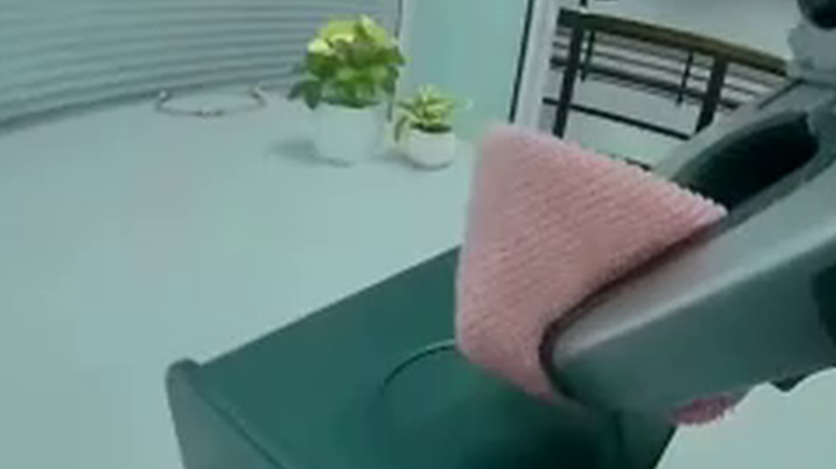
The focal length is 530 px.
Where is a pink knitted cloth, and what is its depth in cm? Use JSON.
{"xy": [564, 218], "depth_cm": 10.9}
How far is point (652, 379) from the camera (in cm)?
10.9
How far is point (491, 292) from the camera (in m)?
0.118
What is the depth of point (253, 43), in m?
0.915
